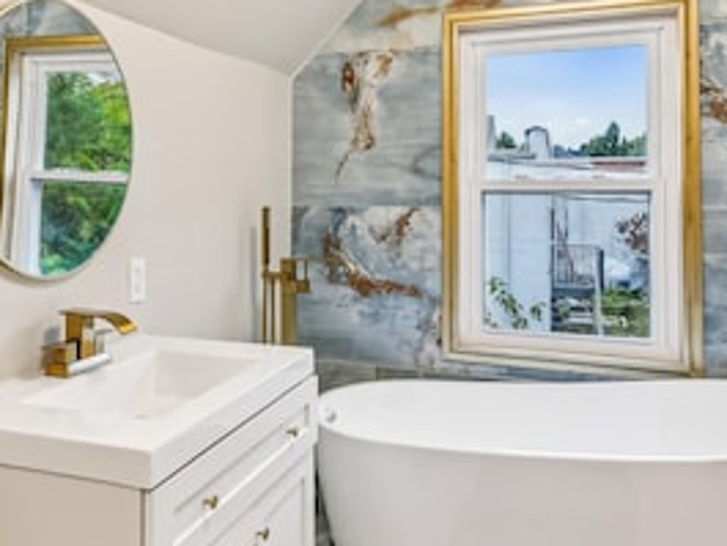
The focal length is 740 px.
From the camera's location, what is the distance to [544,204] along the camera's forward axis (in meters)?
3.01

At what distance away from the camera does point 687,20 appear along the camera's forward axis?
269cm

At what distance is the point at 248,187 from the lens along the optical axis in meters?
2.74

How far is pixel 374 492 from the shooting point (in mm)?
2299

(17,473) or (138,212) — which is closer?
(17,473)

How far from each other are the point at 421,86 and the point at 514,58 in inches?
15.0

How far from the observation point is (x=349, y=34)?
298cm

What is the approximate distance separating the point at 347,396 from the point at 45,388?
139 centimetres

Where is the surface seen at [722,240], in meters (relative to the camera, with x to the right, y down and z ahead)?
(1.21, -0.14, 2.75)

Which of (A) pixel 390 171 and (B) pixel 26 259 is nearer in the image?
(B) pixel 26 259

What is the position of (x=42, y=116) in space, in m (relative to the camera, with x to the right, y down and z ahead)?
(-0.77, -0.37, 1.64)

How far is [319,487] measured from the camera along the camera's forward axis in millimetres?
2587

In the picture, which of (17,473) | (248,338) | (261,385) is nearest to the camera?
(17,473)

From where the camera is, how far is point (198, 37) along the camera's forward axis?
2282 mm

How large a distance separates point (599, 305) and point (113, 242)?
1878mm

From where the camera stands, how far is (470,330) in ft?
10.0

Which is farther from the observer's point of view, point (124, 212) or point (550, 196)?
point (550, 196)

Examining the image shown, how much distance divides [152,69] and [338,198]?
1.15 metres

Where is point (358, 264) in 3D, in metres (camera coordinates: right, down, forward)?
(-0.04, -0.05, 3.08)

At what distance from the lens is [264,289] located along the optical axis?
2810 mm

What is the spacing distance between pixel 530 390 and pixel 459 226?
66cm

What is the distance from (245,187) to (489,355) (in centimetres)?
114

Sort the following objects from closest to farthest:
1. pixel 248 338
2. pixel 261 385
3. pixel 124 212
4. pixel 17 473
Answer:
pixel 17 473 < pixel 261 385 < pixel 124 212 < pixel 248 338
